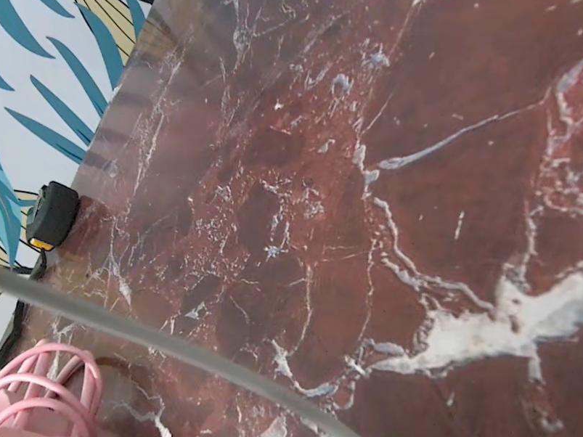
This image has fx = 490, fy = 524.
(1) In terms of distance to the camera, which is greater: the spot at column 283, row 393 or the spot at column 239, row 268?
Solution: The spot at column 239, row 268.
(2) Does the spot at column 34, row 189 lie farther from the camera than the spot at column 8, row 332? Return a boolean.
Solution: True
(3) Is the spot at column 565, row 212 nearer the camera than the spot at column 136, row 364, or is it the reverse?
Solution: The spot at column 565, row 212.
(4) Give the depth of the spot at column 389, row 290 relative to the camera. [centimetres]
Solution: Roughly 16.3 cm.
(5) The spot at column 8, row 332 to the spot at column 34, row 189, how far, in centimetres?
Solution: Roughly 18.0 cm.
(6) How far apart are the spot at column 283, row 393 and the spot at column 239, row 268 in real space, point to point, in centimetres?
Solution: Roughly 8.0 cm.
